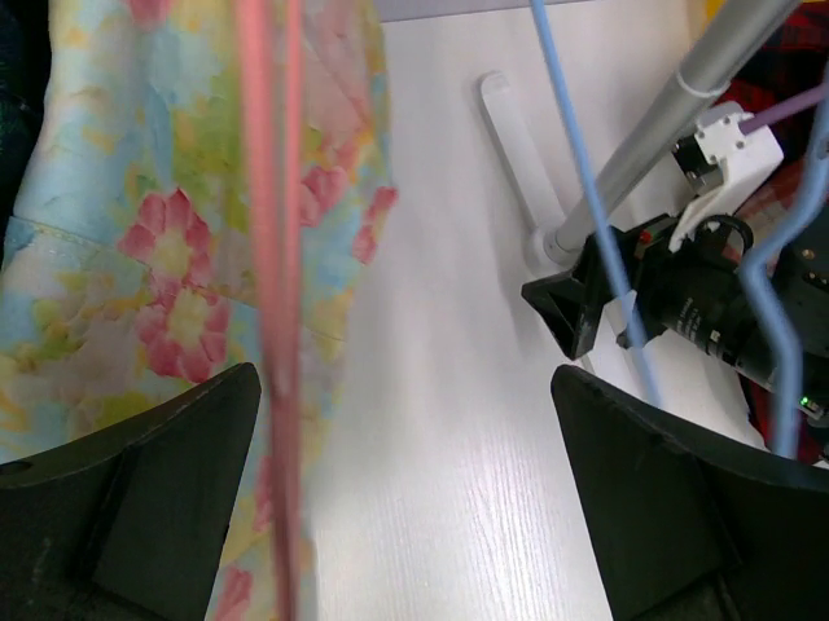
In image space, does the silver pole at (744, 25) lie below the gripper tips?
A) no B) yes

A

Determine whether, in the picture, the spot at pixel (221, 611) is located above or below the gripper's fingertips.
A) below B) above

A

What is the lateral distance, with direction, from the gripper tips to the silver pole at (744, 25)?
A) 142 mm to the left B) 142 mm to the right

B

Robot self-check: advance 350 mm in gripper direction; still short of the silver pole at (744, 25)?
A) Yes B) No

B

